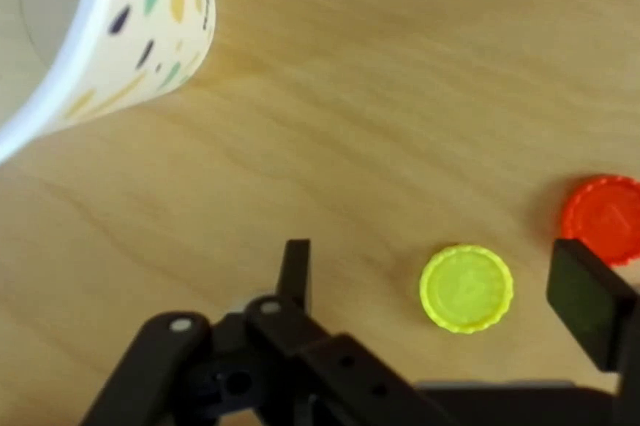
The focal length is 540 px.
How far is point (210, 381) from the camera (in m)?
0.111
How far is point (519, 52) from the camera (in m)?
0.173
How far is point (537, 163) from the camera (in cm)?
18.0
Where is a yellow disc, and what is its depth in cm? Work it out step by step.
Position in the image: (466, 281)
Edge pixels: (420, 288), (512, 288)
Apparent size = 512 - 420 = 92 px
True size ≈ 3.2 cm
Depth = focal length · true size / apparent size = 540 · 3.2 / 92 = 18.8 cm
